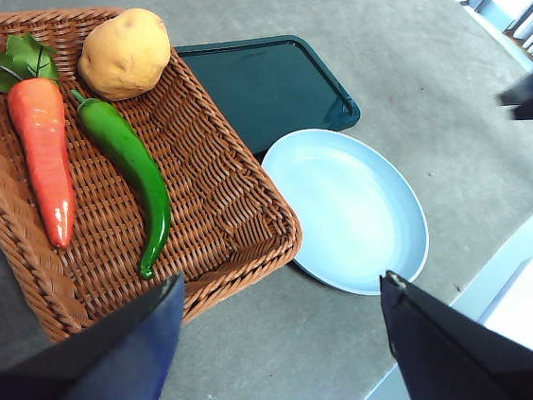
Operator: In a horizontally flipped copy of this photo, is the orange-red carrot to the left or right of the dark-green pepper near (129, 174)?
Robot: right
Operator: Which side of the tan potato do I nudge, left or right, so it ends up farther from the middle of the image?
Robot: right
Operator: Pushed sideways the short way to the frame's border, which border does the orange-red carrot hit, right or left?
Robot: left
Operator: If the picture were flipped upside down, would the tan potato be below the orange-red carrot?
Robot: yes
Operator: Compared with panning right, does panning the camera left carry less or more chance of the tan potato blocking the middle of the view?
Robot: more
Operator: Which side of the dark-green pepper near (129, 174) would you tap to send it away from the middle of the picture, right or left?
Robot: right
